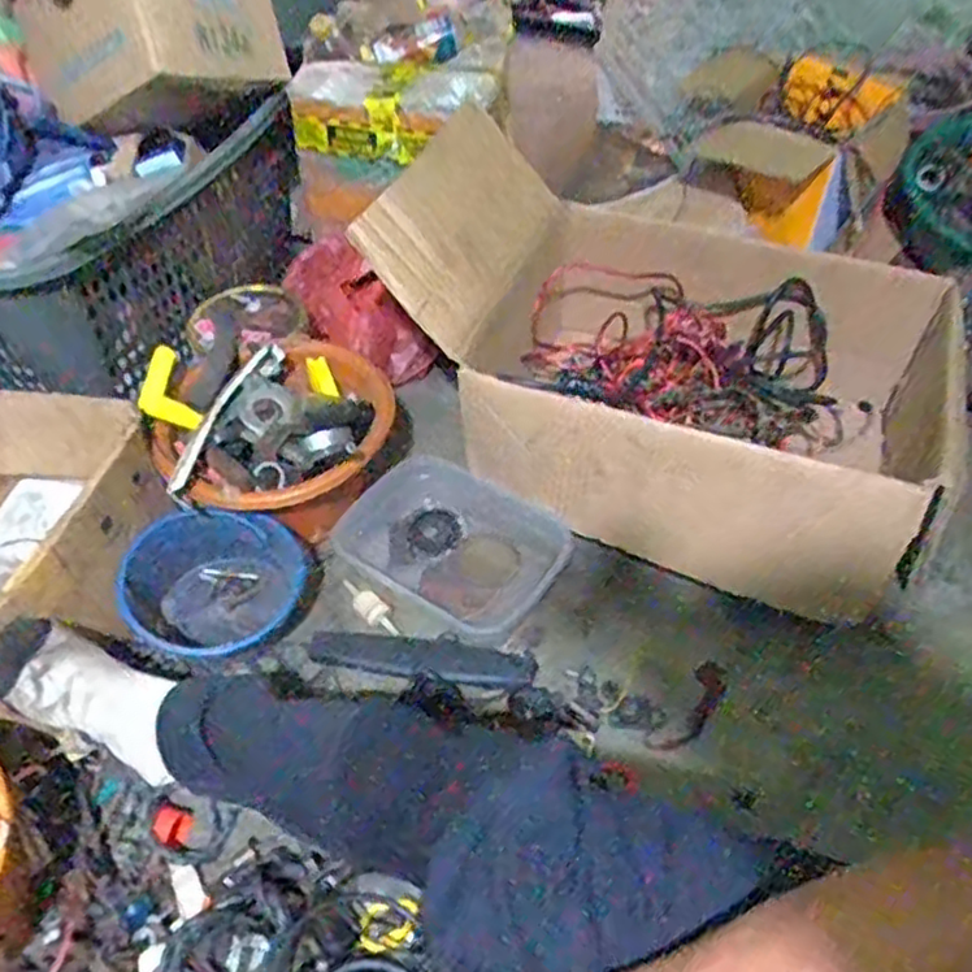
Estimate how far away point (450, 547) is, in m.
0.923
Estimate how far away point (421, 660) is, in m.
0.867
